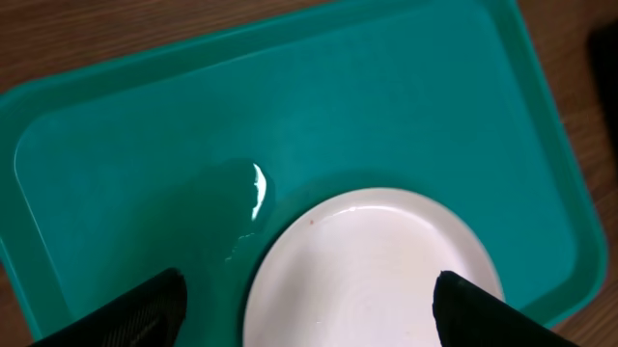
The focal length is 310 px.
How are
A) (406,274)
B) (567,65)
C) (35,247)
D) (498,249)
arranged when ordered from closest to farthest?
(35,247) < (406,274) < (498,249) < (567,65)

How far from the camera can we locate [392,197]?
24.3cm

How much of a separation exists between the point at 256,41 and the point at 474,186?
0.697 ft

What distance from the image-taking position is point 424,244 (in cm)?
25.0

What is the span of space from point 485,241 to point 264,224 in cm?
18.8

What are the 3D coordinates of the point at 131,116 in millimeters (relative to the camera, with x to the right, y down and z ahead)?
(-121, -40, 211)

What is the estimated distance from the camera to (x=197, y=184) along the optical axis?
0.716ft

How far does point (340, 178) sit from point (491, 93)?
161 millimetres

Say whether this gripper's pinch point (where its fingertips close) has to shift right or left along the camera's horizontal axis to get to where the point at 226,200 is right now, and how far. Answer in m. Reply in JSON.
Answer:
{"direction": "left", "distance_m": 0.058}

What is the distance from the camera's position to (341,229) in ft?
0.773

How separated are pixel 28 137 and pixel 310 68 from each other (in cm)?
19.3

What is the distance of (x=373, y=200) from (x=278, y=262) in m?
0.084

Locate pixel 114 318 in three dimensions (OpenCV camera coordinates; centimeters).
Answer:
(-4.0, 2.9, 6.3)

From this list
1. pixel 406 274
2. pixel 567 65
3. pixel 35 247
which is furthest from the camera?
pixel 567 65

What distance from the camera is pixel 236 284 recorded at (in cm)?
22.0

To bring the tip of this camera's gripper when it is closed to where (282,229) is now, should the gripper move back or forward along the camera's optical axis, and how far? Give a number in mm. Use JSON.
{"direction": "forward", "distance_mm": 134}

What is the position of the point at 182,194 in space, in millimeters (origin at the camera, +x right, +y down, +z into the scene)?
(-88, 14, 216)

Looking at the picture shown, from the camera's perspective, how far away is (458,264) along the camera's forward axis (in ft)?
0.838

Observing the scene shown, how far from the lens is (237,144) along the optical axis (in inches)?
8.88

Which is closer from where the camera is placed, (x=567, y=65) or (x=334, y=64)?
(x=334, y=64)

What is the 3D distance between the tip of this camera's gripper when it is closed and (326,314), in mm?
152

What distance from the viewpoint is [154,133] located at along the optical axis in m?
0.214

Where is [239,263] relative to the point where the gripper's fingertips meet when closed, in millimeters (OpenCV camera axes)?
(-49, 29, 126)

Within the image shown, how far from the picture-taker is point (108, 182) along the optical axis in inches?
8.11

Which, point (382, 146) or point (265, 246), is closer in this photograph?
point (265, 246)

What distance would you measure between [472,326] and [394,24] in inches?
9.74

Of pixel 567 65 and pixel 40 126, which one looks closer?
pixel 40 126
